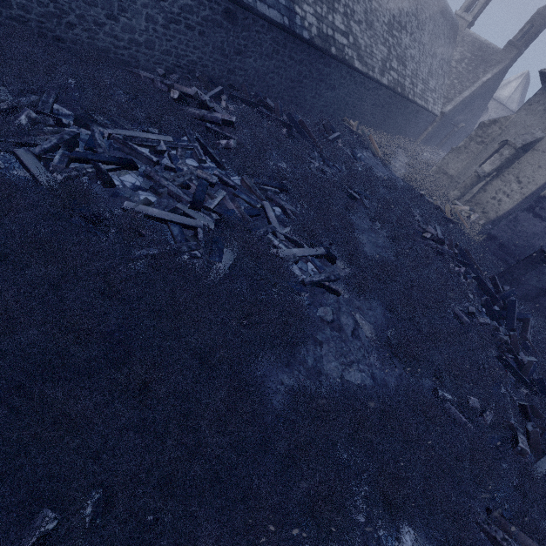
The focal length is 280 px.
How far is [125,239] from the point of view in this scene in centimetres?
443

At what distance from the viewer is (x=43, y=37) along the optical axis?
262 inches

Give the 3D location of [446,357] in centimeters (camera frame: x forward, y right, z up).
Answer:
(606, 375, -183)

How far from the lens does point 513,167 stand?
15.4 m

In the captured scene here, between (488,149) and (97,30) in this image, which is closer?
(97,30)

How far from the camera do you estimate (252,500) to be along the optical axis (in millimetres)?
2973

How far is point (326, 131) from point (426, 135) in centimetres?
1794

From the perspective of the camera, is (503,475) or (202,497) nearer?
(202,497)

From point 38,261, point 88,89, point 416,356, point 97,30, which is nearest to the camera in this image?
point 38,261

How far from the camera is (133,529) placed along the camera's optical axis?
230 cm

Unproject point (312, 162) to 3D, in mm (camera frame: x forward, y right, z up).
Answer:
(10316, 1449, 4099)

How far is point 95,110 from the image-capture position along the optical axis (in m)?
6.15

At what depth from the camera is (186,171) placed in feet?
20.3

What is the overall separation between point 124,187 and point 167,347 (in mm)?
3442

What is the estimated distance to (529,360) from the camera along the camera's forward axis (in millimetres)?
7424

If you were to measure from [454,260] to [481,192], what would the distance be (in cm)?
970

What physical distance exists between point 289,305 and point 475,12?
37.6 metres

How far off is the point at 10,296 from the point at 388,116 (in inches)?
901

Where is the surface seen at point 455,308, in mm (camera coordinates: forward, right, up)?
(8133, 5288, -1038)

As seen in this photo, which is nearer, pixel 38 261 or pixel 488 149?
pixel 38 261

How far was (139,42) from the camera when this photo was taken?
7.84 m

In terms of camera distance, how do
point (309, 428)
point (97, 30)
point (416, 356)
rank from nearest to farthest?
point (309, 428)
point (416, 356)
point (97, 30)

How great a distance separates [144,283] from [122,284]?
29 cm
